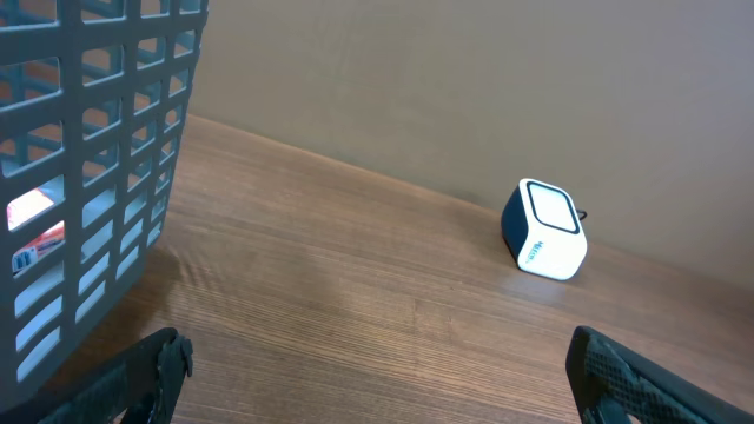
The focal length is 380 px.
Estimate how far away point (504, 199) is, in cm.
66.8
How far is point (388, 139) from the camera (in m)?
0.626
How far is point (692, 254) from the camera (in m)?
0.701
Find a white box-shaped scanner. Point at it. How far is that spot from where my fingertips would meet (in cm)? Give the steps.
Where the fingertips would meet: at (373, 348), depth ~ 9.5 cm
White box-shaped scanner: at (543, 231), depth ~ 49.5 cm
Ahead = object depth - fingertip depth = 49.5 - 9.5 = 40.0 cm
Right of the fingertips ~ 21.7 cm
Down from the fingertips ~ -1.0 cm
Straight-line distance = sqrt(ahead**2 + right**2 + down**2) = sqrt(40.0**2 + 21.7**2 + (-1.0)**2) = 45.5 cm
